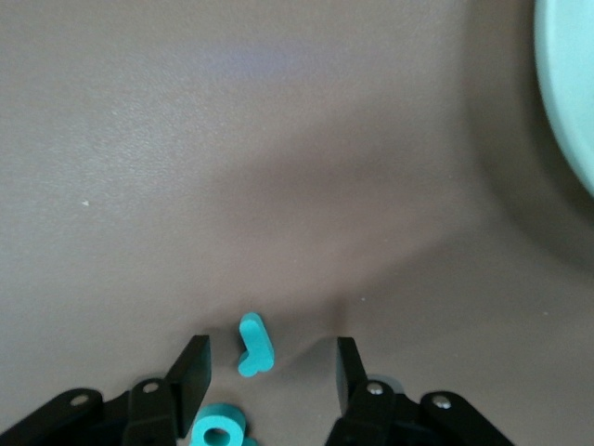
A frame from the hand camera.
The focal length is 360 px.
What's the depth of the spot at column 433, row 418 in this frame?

9.9 cm

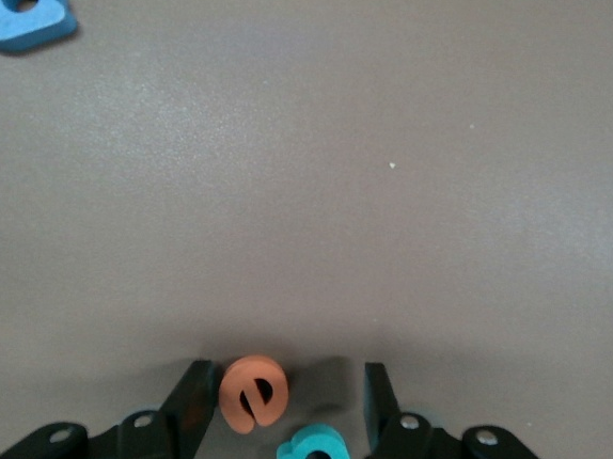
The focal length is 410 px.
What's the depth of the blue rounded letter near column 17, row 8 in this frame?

15.7 cm

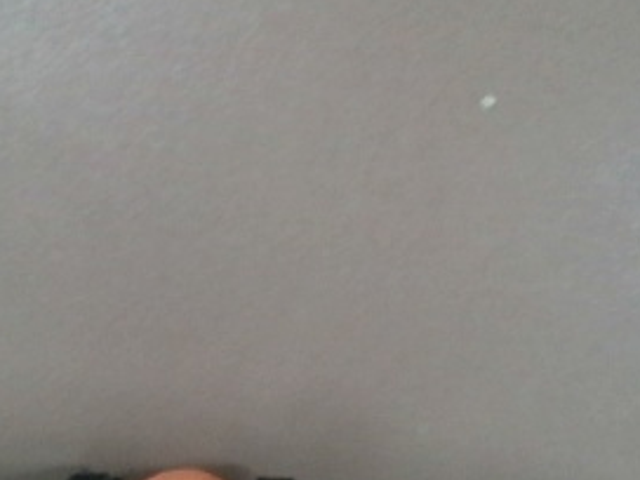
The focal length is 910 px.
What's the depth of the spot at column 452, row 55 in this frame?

17.6 cm

